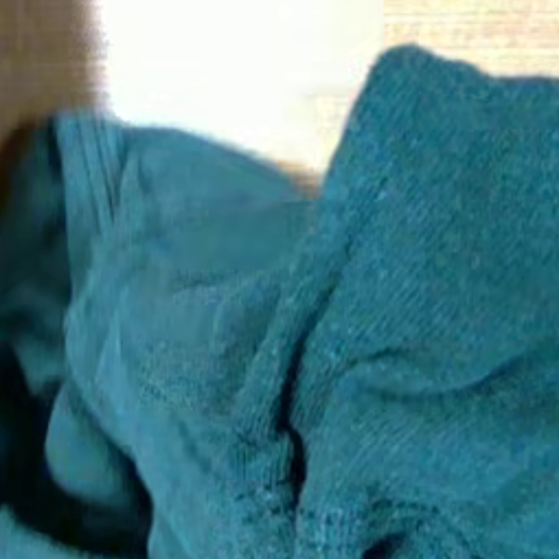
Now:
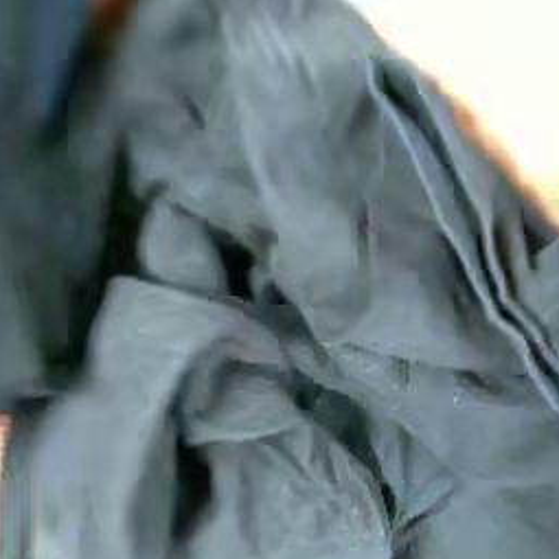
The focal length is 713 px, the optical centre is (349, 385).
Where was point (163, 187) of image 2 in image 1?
[59, 383]
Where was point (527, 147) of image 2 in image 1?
hidden
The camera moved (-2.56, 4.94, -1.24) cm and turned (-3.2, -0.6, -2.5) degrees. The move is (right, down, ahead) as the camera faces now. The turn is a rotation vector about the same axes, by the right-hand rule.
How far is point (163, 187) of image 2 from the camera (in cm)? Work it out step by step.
Match in image 1: (59, 383)
Lens distortion: small
Corrected for the turn = (59, 383) rotated by (3.2, 0.6, 2.5) degrees = (68, 331)
Shift in y = 331 - 187 = 144 px
Pixels from centre = 331 - 385 = -54 px
Depth = (focal length * move down - pixels from centre * move ahead) / shift = (713 * 4.94 - (-54) * (-1.24)) / 144 = (3522.22 - 66.96) / 144 = 3455.26 / 144 = 24.0 cm
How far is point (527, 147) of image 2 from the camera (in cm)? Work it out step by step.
Match in image 1: hidden, so can't triangulate
Depth ~ 24.9 cm
